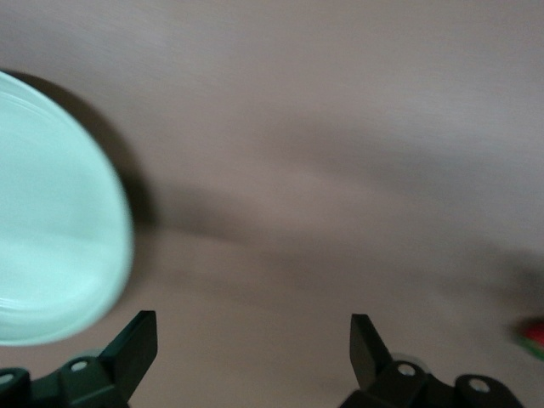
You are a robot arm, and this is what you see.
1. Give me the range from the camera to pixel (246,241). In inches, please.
9.8 in
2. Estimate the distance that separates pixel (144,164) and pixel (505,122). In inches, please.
9.8 in
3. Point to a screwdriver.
I can't spot any screwdriver.
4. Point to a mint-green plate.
(51,229)
